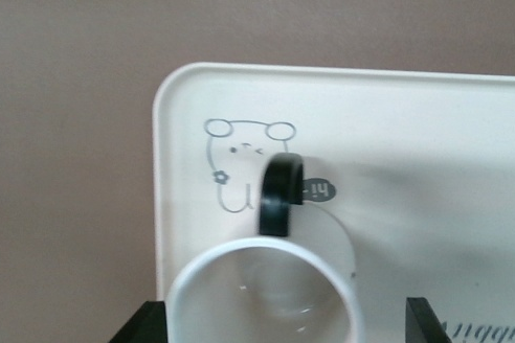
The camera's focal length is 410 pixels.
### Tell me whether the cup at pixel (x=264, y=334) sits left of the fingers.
yes

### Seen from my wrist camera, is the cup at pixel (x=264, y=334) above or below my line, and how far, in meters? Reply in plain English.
That's 0.062 metres down, gripper frame.

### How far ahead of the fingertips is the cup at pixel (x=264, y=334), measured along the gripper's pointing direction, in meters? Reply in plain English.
Still 0.092 metres.

